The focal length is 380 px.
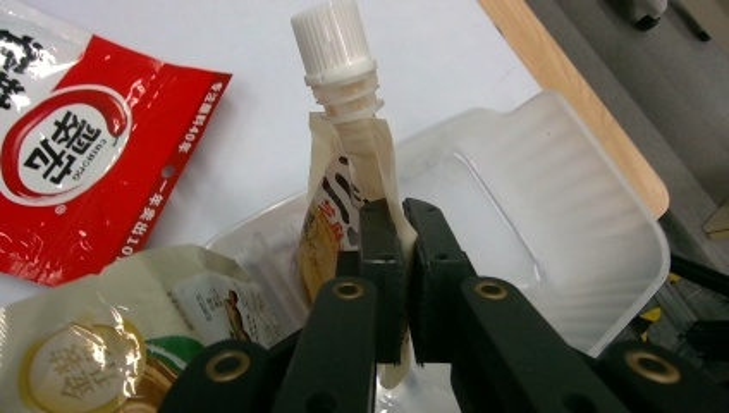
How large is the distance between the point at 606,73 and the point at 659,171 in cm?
39.3

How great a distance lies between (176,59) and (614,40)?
1668 mm

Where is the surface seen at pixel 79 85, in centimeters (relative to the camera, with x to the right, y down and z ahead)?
(-18.2, -7.8, 23.8)

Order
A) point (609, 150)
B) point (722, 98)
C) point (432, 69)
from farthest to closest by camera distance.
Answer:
point (722, 98), point (609, 150), point (432, 69)

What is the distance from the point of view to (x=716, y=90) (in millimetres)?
1472

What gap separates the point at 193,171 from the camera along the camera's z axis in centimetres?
24.1

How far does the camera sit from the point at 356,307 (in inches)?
2.57

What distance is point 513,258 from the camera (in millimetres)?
283

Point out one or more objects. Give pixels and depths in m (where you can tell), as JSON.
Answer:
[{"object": "beige packet", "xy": [110, 345], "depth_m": 0.090}, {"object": "pouch", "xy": [344, 214]}, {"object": "tub", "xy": [552, 214], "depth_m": 0.265}, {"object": "red sachet", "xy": [76, 145], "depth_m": 0.224}]

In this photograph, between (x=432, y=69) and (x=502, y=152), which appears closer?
(x=502, y=152)

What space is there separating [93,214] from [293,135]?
130 mm

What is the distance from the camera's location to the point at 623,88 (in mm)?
1340

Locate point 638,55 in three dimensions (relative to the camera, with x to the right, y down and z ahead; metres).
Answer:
(1.053, -0.575, 1.419)

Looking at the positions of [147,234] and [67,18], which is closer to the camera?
[147,234]

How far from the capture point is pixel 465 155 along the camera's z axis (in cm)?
30.1

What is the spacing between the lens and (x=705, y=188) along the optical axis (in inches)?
50.71

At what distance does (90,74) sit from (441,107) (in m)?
0.25

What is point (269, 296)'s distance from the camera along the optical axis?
229mm
